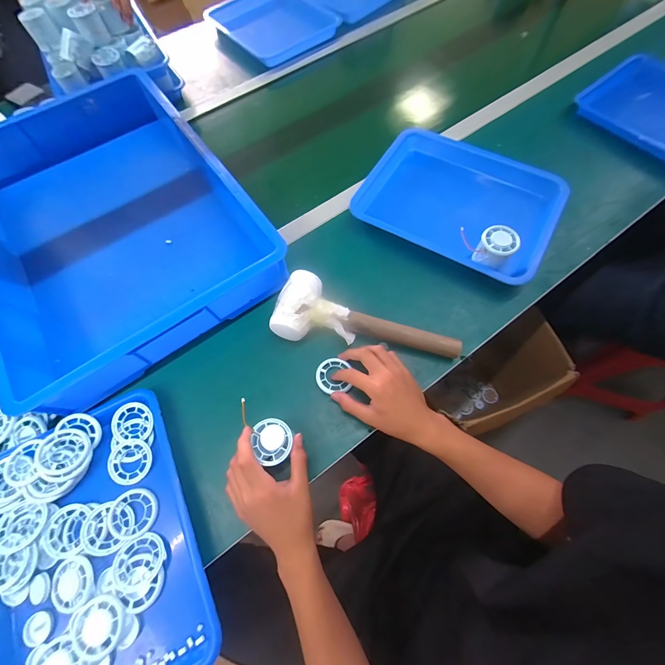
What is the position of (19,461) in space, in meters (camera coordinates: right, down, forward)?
(-0.412, 0.170, 0.404)

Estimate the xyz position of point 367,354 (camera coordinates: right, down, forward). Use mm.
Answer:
(50, 30, 433)

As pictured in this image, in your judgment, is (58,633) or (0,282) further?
(0,282)

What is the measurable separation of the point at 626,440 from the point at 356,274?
1309mm

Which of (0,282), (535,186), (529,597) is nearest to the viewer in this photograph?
(529,597)

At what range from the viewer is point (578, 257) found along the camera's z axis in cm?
52.8

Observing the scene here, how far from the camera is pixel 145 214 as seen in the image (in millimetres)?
605

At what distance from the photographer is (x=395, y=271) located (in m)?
0.517

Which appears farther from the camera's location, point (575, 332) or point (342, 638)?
point (575, 332)

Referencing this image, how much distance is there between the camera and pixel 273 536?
14.25 inches

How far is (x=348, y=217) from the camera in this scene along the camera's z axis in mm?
547

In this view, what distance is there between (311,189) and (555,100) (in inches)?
24.56

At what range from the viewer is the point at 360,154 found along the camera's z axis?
0.655 m

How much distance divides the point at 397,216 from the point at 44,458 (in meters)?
0.794

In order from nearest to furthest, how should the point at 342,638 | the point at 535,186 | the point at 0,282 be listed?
the point at 342,638, the point at 0,282, the point at 535,186

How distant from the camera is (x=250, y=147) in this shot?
2.213 ft

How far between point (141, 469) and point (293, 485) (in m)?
0.220

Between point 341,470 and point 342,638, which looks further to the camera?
point 341,470

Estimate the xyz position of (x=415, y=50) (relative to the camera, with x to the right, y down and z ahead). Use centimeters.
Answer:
(35.9, -121.4, 132.4)

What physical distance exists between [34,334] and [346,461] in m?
0.928

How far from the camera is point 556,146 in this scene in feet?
2.411

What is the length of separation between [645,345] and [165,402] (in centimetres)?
117.2

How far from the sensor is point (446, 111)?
145.3 centimetres
